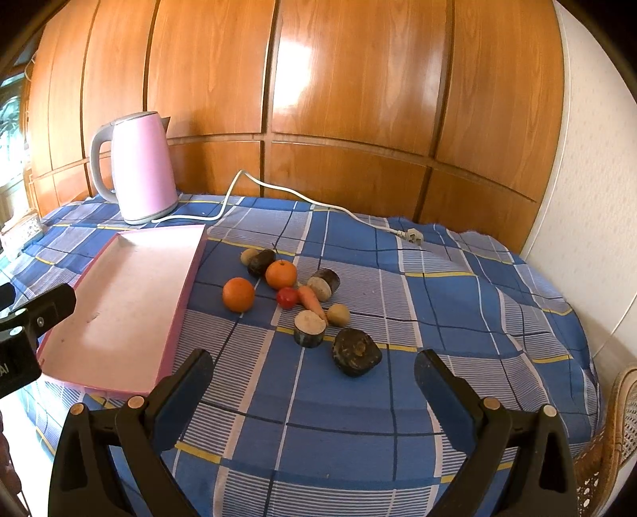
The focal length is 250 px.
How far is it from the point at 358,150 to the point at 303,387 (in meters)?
0.482

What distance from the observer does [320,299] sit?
0.997ft

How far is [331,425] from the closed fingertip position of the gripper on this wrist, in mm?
100

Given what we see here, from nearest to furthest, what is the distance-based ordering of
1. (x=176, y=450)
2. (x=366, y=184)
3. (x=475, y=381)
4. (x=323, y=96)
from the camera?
1. (x=176, y=450)
2. (x=475, y=381)
3. (x=323, y=96)
4. (x=366, y=184)

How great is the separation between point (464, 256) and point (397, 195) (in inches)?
8.28

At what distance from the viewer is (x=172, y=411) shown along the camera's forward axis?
0.064 metres

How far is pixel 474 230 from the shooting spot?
1.770ft

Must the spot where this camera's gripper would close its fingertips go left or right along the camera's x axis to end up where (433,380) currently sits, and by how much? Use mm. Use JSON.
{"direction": "right", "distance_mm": 47}

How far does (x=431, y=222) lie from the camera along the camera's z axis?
0.555 metres

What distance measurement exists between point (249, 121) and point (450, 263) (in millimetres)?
515

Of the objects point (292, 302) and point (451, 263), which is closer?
point (292, 302)

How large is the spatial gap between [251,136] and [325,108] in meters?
0.185

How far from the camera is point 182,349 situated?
217 millimetres

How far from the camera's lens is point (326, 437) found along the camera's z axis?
6.60 inches

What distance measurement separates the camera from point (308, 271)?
1.162ft

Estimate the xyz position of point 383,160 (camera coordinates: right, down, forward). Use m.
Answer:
(0.157, -0.263, 0.487)

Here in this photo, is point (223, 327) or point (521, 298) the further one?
point (521, 298)

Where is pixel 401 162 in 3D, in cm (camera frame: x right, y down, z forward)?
(19.9, -26.0, 48.3)

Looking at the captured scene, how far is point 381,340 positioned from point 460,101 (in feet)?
1.753

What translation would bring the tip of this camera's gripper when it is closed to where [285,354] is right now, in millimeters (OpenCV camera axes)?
(-29, 41, 107)

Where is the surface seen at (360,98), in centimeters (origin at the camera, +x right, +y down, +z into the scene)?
(10.0, -37.8, 40.9)

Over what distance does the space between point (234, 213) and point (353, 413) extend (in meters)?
0.437

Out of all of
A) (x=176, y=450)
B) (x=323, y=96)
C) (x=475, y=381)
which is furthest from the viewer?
(x=323, y=96)

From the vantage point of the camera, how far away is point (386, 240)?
1.355 feet

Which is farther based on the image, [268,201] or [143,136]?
[268,201]

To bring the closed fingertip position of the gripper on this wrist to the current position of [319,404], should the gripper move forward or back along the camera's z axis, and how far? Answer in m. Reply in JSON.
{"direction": "forward", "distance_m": 0.065}

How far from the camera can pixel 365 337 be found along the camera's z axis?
9.21 inches
